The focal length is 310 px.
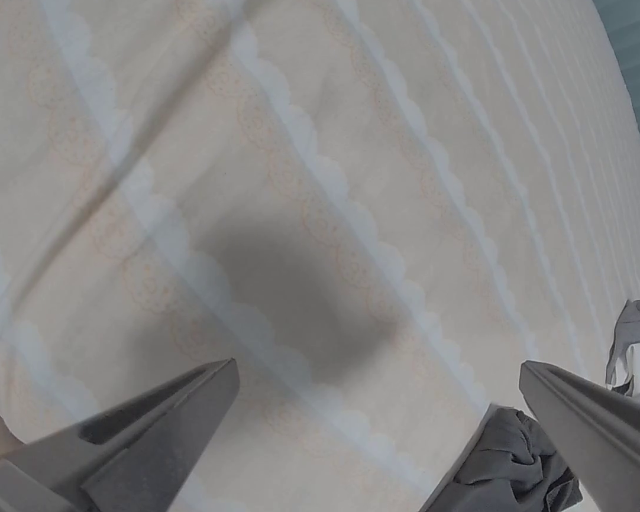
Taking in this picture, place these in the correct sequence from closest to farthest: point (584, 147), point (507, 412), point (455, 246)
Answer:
point (455, 246)
point (507, 412)
point (584, 147)

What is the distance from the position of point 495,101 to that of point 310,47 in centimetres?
18.0

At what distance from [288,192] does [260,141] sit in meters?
0.027

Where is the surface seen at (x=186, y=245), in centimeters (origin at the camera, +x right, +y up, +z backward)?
(-5.6, 0.3, -12.6)

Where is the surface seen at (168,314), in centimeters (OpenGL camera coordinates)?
(-6.3, -2.5, -12.4)

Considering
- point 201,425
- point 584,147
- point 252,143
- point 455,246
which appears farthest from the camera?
point 584,147

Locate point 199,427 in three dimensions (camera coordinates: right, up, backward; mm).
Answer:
(-35, -48, -81)

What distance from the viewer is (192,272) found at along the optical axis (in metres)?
0.128

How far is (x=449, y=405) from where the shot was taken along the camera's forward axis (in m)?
0.199

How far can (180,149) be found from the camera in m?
0.122

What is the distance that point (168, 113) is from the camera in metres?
0.119

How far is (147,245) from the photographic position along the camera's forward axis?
4.71 inches

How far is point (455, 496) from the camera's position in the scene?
189mm

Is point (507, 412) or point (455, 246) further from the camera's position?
point (507, 412)

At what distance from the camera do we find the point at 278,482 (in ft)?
0.476

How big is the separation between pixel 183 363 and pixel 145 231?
0.057 meters

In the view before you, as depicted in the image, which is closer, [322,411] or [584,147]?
[322,411]

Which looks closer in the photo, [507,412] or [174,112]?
[174,112]

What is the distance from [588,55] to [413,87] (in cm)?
61.9

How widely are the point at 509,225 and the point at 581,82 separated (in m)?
0.404

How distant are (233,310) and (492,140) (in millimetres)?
231

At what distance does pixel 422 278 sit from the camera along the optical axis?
0.184 meters

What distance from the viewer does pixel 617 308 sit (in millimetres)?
409
